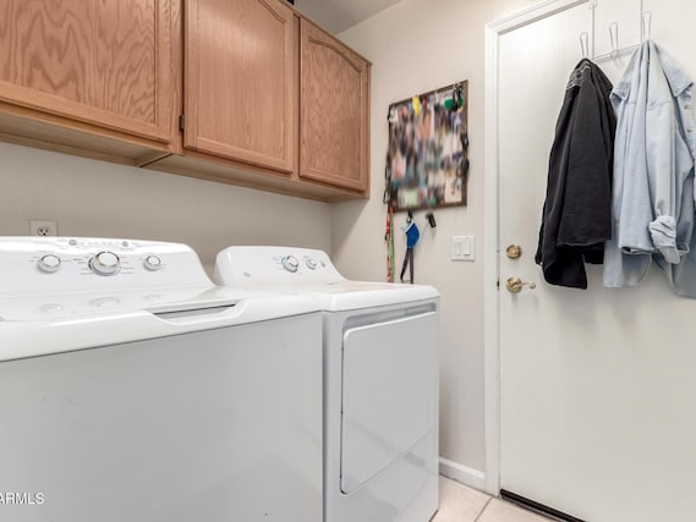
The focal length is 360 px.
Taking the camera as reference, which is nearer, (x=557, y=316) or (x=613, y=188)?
(x=613, y=188)

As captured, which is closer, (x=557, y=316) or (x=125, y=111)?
(x=125, y=111)

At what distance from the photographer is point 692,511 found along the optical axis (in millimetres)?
1235

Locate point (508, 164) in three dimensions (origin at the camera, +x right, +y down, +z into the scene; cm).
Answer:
(73, -44, 161)

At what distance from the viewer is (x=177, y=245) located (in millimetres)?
1246

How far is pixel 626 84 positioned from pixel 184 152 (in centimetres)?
162

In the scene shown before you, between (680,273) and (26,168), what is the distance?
2.26 m

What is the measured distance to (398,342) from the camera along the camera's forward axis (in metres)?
1.22

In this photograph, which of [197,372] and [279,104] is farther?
[279,104]

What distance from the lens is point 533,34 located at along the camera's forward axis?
1.54 m

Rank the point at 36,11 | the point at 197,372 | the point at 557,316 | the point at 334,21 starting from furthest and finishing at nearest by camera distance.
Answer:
the point at 334,21, the point at 557,316, the point at 36,11, the point at 197,372

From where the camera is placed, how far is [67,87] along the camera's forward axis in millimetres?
1025

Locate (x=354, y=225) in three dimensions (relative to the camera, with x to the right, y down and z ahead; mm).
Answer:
(38, -218, 2187)

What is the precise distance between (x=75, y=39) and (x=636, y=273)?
1941 millimetres

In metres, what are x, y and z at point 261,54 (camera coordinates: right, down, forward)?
(-0.37, -0.87, 1.51)

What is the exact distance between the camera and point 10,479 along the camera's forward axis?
51cm

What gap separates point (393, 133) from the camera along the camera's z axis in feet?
6.48

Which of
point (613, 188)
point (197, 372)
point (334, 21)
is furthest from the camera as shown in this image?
point (334, 21)

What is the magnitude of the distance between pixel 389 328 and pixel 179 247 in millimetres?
775

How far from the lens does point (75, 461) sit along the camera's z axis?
0.56 m

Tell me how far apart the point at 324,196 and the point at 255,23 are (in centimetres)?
94

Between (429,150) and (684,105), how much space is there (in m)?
0.96

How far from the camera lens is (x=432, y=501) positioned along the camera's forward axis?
146 cm
